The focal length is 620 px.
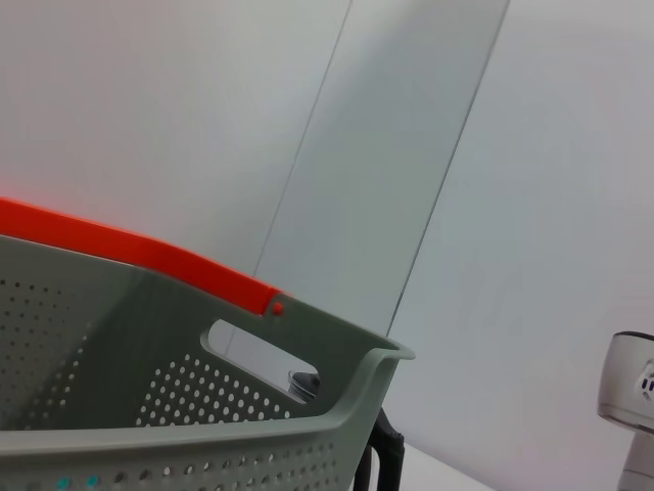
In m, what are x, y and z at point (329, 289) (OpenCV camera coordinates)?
(0.011, 0.050, 0.768)

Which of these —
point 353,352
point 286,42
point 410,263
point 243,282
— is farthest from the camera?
point 410,263

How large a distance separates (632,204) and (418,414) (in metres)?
0.418

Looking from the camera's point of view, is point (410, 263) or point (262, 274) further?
point (410, 263)

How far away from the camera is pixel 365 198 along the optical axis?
0.772 metres

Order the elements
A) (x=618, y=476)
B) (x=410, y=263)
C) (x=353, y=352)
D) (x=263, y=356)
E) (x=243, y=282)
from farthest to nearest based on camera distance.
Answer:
(x=410, y=263) → (x=618, y=476) → (x=263, y=356) → (x=243, y=282) → (x=353, y=352)

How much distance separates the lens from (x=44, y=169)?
425mm

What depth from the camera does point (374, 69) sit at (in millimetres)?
698

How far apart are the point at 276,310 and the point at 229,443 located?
0.692 ft

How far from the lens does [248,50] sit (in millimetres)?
539

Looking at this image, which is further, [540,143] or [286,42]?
[540,143]

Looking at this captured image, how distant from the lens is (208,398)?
45.6 cm

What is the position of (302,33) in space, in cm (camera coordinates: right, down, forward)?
(-1.6, -20.3, 58.7)

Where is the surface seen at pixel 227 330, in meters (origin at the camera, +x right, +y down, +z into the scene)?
(-0.095, 0.082, 0.632)

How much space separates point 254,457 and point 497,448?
706 mm

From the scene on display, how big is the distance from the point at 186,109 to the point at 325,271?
0.303 meters

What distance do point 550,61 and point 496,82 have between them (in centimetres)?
7.7

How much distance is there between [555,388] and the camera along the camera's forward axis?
2.798 feet

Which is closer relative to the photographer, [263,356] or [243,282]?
[243,282]

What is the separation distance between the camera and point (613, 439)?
2.679 feet

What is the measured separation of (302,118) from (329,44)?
7.7cm

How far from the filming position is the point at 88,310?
1.512 ft

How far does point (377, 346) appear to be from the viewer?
1.286ft
